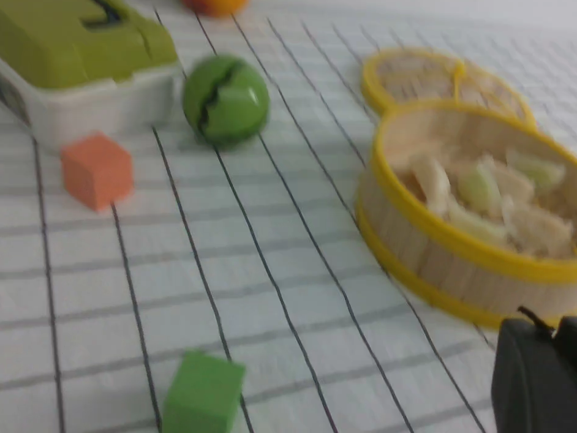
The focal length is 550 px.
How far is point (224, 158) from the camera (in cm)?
51.6
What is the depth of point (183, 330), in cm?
36.3
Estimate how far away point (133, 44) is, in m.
0.443
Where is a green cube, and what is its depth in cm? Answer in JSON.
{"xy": [203, 397], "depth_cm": 29.2}
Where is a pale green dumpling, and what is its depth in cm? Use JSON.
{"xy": [546, 171], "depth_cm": 53.7}
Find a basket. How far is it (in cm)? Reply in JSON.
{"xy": [475, 278], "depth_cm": 40.6}
